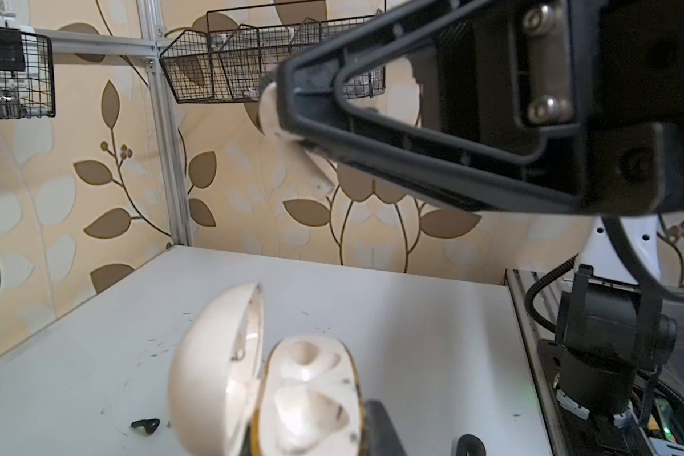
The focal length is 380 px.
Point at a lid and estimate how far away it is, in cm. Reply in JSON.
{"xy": [214, 380], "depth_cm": 6.7}
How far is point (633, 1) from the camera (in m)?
0.097
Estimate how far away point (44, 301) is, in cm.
63.5
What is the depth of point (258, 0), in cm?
73.6
